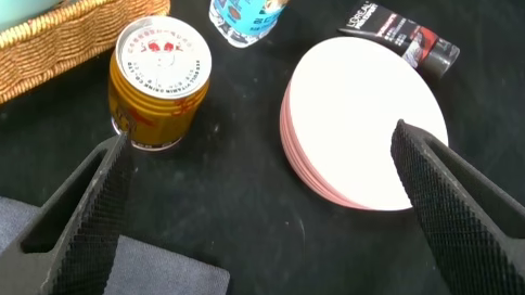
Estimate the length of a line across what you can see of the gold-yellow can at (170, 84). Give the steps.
True span ≈ 6.2 cm
Opposite edges: (109, 77), (207, 89)
Span in the image = √((207 − 109)² + (89 − 77)²) = 99 px
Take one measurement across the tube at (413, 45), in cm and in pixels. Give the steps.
True span ≈ 12.0 cm
Opposite edges: (352, 14), (451, 65)
Span in the image = √((451 − 352)² + (65 − 14)²) = 111 px
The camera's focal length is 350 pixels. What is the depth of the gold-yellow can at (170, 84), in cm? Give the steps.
Depth = focal length × true span / span in the image = 350 × 6.2 / 99 = 21.9 cm
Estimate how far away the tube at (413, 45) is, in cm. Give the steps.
Depth = focal length × true span / span in the image = 350 × 12.0 / 111 = 37.8 cm
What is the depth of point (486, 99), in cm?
43.9
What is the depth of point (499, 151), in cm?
41.6
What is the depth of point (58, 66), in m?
0.27
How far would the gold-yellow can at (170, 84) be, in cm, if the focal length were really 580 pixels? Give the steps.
Depth = focal length × true span / span in the image = 580 × 6.2 / 99 = 36.3 cm
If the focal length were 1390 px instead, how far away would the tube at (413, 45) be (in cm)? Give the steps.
Depth = focal length × true span / span in the image = 1390 × 12.0 / 111 = 150.3 cm
